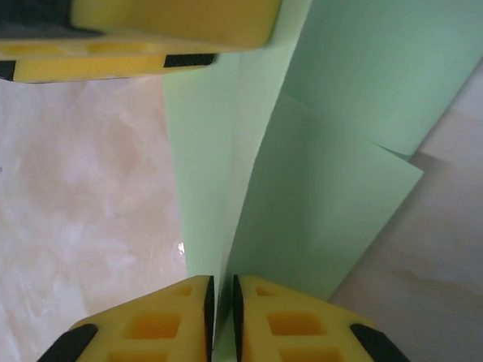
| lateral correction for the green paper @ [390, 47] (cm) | 3.7 right |
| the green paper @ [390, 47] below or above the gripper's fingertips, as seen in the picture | above |
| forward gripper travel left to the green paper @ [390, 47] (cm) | 0.8 |
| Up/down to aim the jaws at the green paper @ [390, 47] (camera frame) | up |
